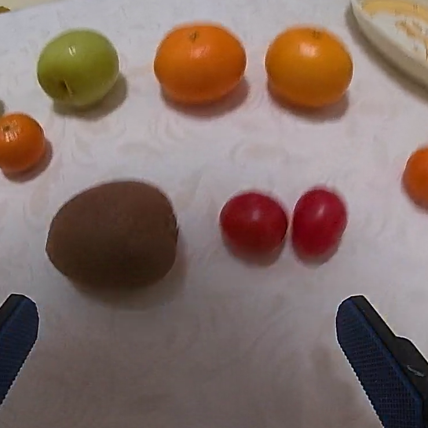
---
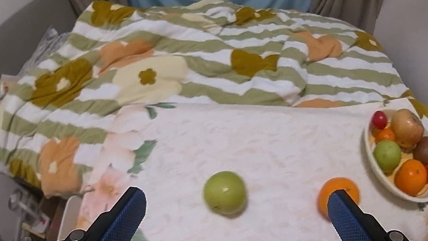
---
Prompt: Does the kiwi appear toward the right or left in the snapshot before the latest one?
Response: left

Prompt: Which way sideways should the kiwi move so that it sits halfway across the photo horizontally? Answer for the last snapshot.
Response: left

